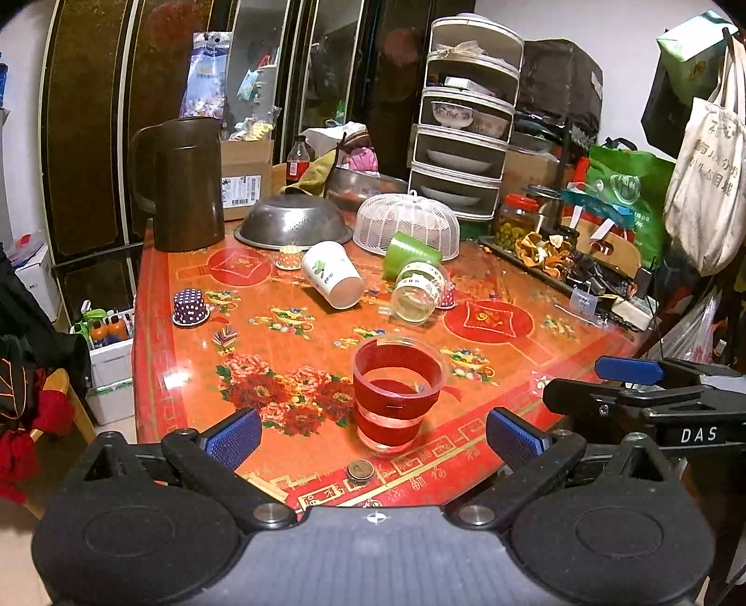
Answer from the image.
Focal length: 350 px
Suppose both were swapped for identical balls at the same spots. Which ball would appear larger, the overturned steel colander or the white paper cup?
the white paper cup
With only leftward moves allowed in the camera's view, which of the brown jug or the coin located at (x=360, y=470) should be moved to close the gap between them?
the coin
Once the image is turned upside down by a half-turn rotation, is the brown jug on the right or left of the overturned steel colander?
right
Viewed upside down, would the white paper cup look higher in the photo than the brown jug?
yes
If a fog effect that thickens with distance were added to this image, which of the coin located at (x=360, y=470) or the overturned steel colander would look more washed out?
the overturned steel colander
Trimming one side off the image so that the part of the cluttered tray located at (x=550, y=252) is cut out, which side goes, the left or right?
right
